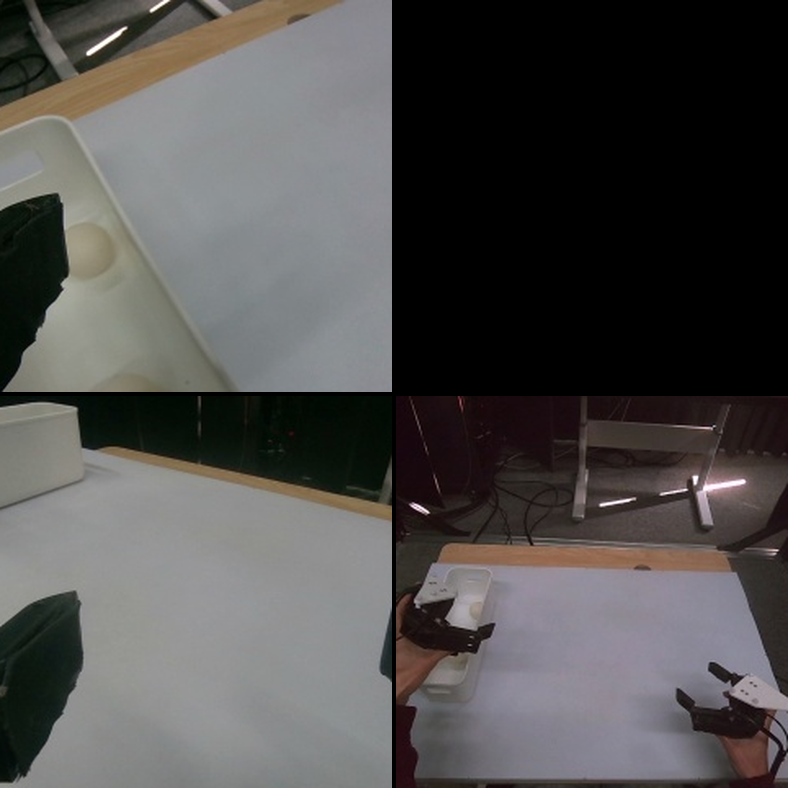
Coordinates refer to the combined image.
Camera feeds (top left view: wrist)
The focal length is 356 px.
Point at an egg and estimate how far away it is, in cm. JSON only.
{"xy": [88, 250], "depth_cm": 25.0}
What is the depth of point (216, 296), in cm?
26.0
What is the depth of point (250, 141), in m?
0.35
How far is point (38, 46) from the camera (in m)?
1.56
